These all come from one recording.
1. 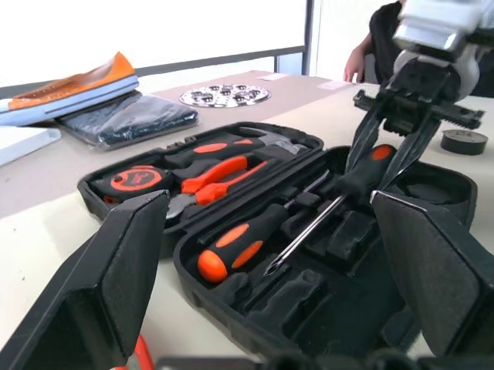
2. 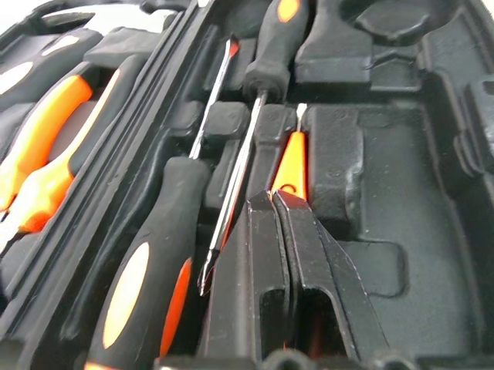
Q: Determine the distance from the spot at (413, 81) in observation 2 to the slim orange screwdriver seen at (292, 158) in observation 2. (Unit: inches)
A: 2.8 inches
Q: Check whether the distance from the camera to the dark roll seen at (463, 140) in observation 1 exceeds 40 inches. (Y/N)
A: N
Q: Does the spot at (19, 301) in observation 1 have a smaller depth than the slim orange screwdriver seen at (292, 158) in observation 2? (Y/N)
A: N
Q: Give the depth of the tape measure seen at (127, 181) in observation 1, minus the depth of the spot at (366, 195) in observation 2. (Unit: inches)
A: 6.1 inches
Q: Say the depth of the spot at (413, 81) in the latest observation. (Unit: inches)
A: 5.3 inches
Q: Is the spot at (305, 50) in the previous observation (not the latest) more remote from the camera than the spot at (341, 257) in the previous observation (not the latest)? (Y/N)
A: Y
